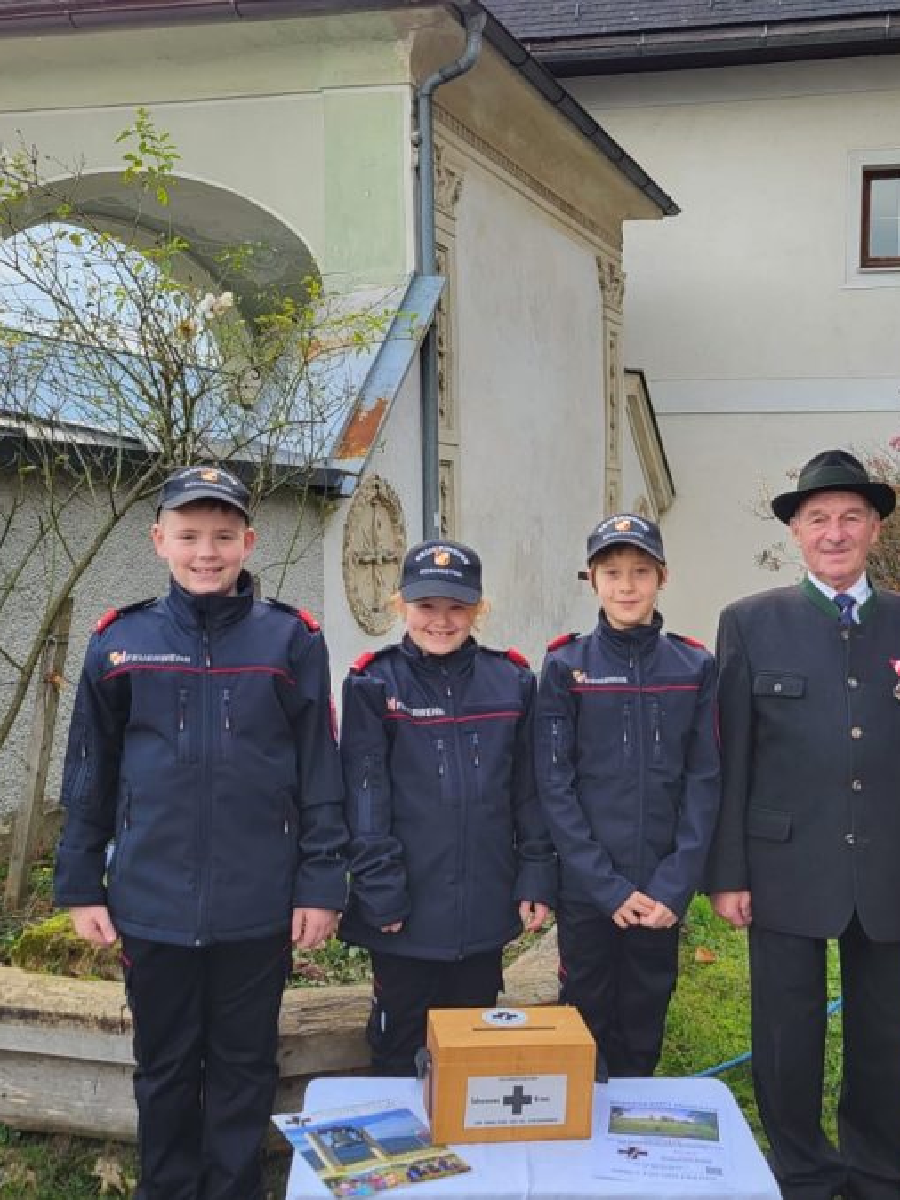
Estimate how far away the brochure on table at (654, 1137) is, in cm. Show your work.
Edge pixels: (607, 1140), (721, 1142)
Actual span ≈ 22.8 cm
Span in pixels = sqrt((721 - 607)^2 + (1142 - 1140)^2) = 114 px
Focal length ≈ 1310 px
Distance from the camera = focal length * actual span / span in pixels = 1310 * 22.8 / 114 = 262.0 cm
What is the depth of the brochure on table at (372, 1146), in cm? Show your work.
Edge pixels: (276, 1118), (469, 1169)
Actual span ≈ 39.2 cm
Span in pixels = sqrt((469 - 276)^2 + (1169 - 1118)^2) = 200 px
Distance from the camera = focal length * actual span / span in pixels = 1310 * 39.2 / 200 = 256.8 cm
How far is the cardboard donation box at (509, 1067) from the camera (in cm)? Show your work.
Edge pixels: (423, 1077), (596, 1077)
Actual span ≈ 34.6 cm
Span in pixels = 596 - 423 = 173 px
Distance from the camera = focal length * actual span / span in pixels = 1310 * 34.6 / 173 = 262.0 cm
